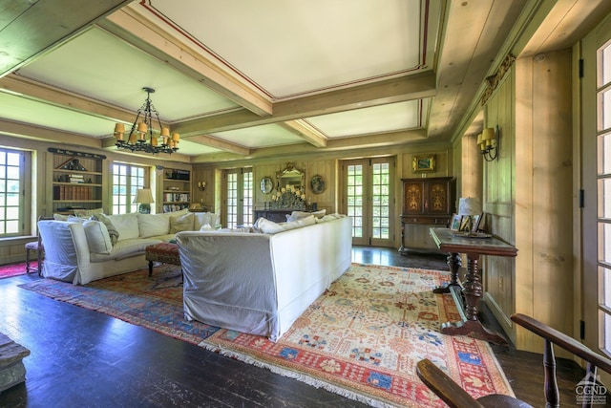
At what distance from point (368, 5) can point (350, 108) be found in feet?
4.86

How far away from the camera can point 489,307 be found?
2.68 m

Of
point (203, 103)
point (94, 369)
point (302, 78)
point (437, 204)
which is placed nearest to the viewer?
point (94, 369)

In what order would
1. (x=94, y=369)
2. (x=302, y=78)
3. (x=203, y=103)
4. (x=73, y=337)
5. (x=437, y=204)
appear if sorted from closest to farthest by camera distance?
(x=94, y=369) < (x=73, y=337) < (x=302, y=78) < (x=203, y=103) < (x=437, y=204)

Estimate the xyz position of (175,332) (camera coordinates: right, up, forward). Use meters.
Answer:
(-1.14, -1.13, 2.18)

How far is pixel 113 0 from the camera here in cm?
140

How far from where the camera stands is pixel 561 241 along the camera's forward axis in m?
1.79

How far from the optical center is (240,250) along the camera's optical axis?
218 centimetres

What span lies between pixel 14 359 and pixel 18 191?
204 inches

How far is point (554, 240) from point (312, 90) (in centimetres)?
285

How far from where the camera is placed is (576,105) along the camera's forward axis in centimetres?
170

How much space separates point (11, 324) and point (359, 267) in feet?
13.7

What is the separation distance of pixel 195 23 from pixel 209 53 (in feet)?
1.34

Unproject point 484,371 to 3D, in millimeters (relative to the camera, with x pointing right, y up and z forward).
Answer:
(1214, -1133, 1686)

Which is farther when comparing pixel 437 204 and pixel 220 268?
pixel 437 204

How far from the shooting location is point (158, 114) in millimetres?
4070

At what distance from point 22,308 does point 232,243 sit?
8.31 ft

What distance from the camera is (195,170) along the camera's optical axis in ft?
27.6

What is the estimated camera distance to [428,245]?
5391 millimetres

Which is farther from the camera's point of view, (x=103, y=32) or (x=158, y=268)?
(x=158, y=268)

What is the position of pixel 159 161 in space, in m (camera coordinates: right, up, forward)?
(-4.20, 1.21, 7.17)

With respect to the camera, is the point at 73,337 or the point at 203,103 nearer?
the point at 73,337

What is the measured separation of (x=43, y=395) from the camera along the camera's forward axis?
1497 mm
